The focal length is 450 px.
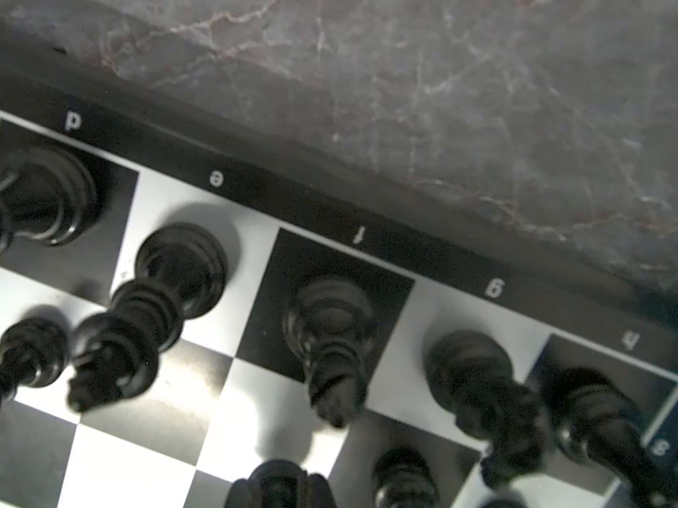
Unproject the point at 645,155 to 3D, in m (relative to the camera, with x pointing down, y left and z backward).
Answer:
(-0.021, -0.069, -0.113)

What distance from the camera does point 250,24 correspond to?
9.8 centimetres

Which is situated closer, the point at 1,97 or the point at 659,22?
the point at 1,97

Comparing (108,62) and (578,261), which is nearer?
(108,62)

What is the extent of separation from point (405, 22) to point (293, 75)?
0.027 m

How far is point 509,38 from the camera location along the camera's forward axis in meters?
0.104

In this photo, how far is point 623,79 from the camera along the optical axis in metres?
0.108

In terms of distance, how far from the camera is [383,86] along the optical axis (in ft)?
0.342

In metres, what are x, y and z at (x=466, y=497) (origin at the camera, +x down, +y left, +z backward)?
(0.056, -0.030, -0.117)

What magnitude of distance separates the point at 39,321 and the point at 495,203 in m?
0.111

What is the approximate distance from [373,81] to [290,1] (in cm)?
2.5

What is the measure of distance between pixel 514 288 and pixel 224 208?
0.210 ft

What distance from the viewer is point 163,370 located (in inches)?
4.01

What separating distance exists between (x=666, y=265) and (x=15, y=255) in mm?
154

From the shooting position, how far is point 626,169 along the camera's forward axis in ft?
0.373

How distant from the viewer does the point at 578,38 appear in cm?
10.5

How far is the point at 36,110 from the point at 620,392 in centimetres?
13.8

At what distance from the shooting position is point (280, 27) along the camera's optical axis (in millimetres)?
99

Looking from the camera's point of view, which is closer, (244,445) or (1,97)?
(1,97)

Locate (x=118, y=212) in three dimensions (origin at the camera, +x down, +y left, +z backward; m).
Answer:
(-0.008, 0.048, -0.091)

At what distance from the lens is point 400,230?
96 millimetres
